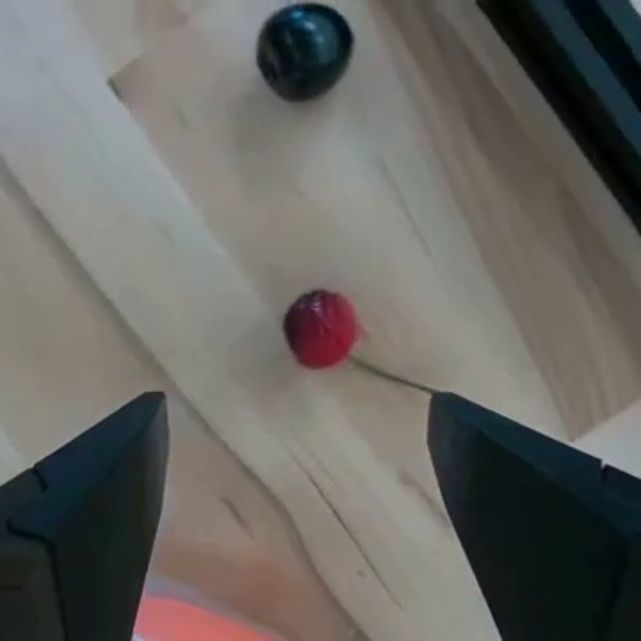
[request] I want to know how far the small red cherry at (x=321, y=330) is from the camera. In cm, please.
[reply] 15.3 centimeters
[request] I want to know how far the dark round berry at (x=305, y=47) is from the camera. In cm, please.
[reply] 14.6 centimeters
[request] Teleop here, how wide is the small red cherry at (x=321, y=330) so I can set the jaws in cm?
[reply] 1.9 centimeters
